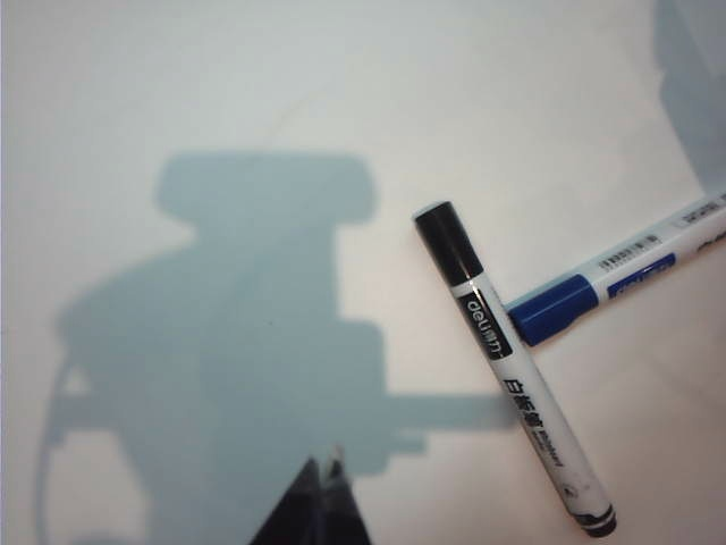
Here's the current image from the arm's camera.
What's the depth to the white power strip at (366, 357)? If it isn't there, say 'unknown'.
unknown
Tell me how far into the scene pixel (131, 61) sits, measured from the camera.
21.1 centimetres
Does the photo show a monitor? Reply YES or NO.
NO
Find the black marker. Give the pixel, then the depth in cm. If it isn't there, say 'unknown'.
(504, 376), 19.8 centimetres
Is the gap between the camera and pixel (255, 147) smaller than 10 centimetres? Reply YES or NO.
NO
